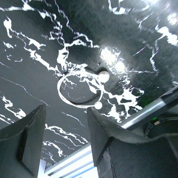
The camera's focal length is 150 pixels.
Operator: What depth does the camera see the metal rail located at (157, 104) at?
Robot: Looking through the camera, the metal rail located at (157, 104) is about 9 inches away.
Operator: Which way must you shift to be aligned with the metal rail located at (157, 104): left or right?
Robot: To bring the tool in line with the metal rail located at (157, 104), nudge it right.
